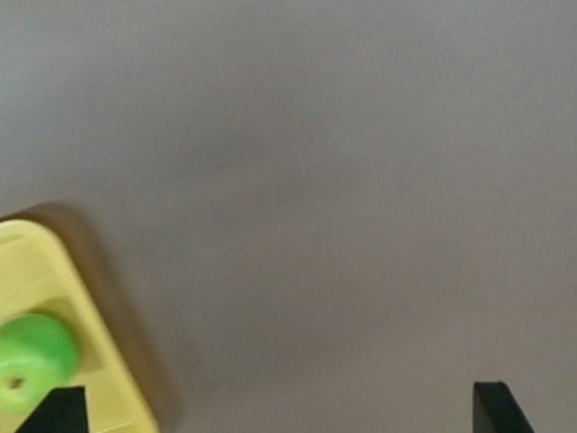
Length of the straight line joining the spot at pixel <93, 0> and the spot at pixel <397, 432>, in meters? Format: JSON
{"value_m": 0.483}

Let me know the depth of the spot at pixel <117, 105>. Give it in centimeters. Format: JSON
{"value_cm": 54.2}

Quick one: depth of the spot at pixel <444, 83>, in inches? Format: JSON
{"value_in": 20.3}

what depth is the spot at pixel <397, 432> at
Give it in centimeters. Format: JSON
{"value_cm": 65.2}

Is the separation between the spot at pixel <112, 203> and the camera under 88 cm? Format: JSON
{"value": true}

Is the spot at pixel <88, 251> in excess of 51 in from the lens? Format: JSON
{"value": false}

